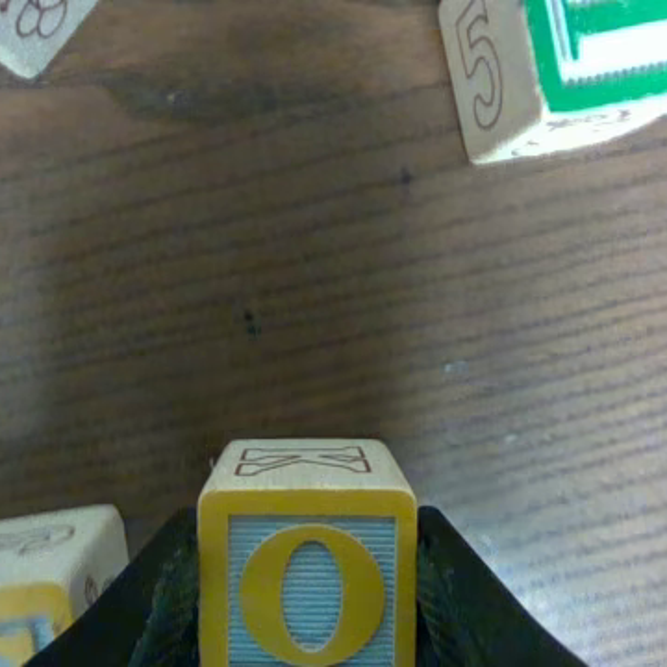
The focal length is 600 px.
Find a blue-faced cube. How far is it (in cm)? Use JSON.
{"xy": [310, 508], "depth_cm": 8.0}
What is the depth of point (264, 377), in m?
0.111
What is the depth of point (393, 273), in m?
0.111
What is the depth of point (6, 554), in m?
0.092
